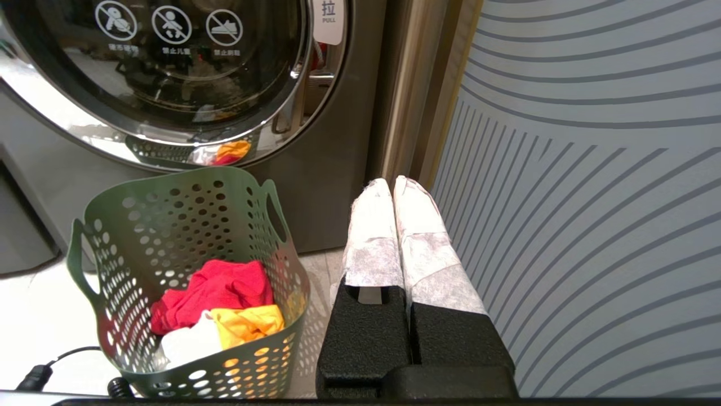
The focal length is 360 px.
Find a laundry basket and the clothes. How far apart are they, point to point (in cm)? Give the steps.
Laundry basket: pixel (112, 236), depth ≈ 62.8 cm
Clothes: pixel (217, 301), depth ≈ 66.3 cm
Gap in the image plane ≈ 21.1 cm
Depth gap = 66.3 - 62.8 = 3.5 cm
Straight-line distance = √(gap in the image plane² + depth gap²) = √(21.1² + 3.5²) = 21.4 cm
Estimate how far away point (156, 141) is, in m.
0.632
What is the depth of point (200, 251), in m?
0.782
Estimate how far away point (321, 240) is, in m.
0.926
